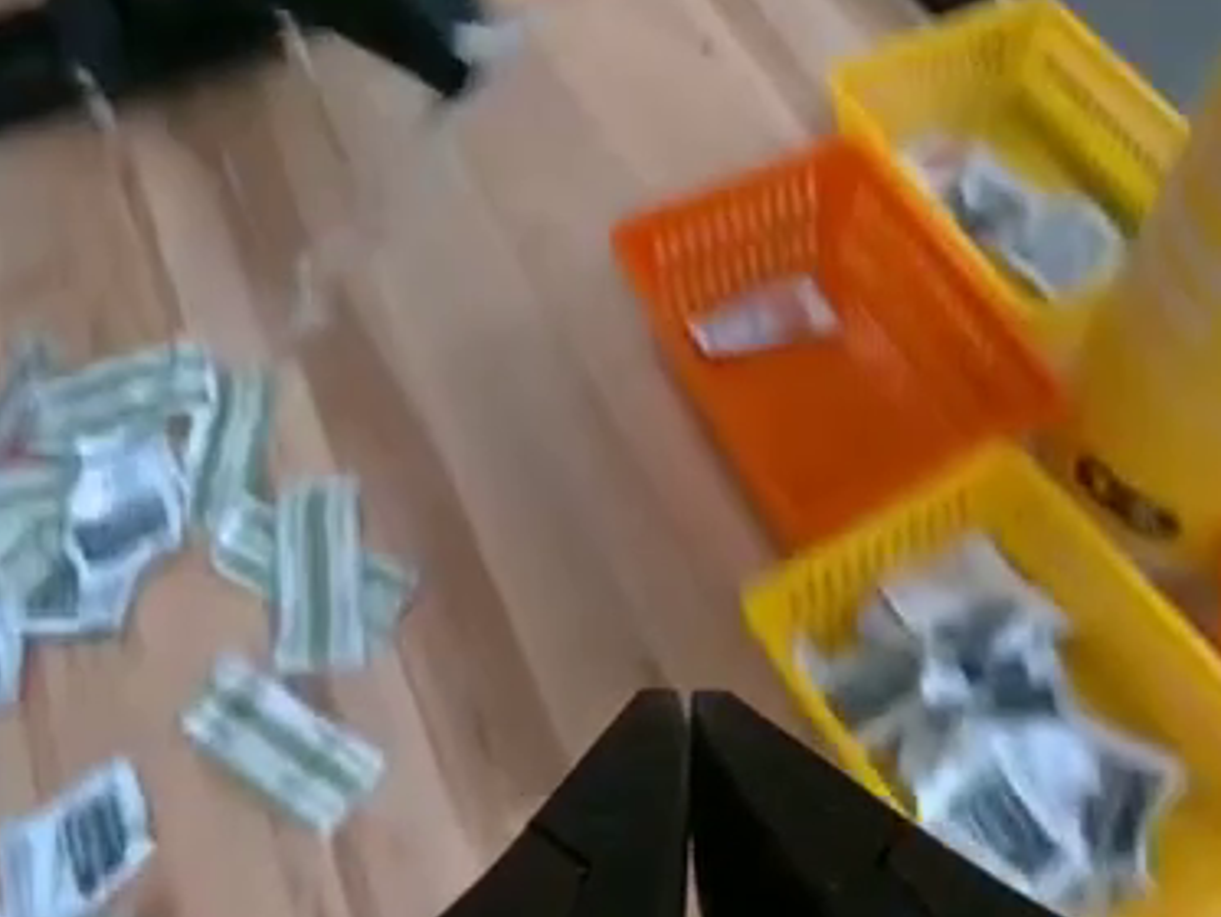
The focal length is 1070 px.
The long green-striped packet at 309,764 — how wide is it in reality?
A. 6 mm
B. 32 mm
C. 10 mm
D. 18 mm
B.
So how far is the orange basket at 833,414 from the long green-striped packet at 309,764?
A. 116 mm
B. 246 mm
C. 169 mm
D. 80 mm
B.
